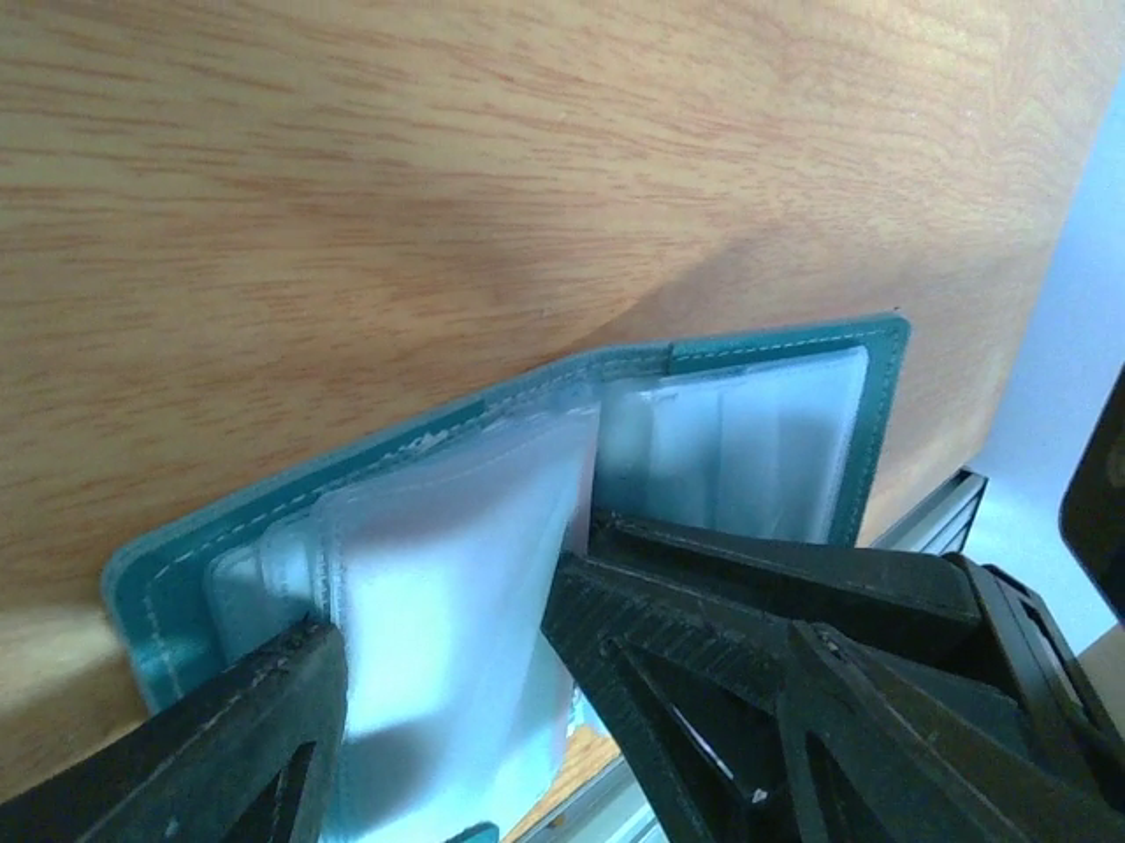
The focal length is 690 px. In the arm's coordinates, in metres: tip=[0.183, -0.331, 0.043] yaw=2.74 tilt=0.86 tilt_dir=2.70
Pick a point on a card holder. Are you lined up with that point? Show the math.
Card holder: pixel (419, 536)
Going straight down, the gripper lands at: (454, 586)
Offset right in the picture ≈ -0.005 m
Offset up in the picture ≈ 0.012 m
Picture right, in the arm's axes = (cos(yaw), sin(yaw)) = (cos(2.74), sin(2.74)) = (-0.920, 0.391)
Picture up, in the arm's axes = (-sin(yaw), cos(yaw)) = (-0.391, -0.920)
Move = offset right · picture right + offset up · picture up = -0.005 · (-0.920, 0.391) + 0.012 · (-0.391, -0.920) = (0.000, -0.013) m
New position = tip + move = (0.183, -0.331) + (0.000, -0.013) = (0.183, -0.344) m
Distance to move = √(0.000² + (-0.013)²) = 0.013 m
Lined up (within 0.02 m)? 0.013 < 0.02, so yes
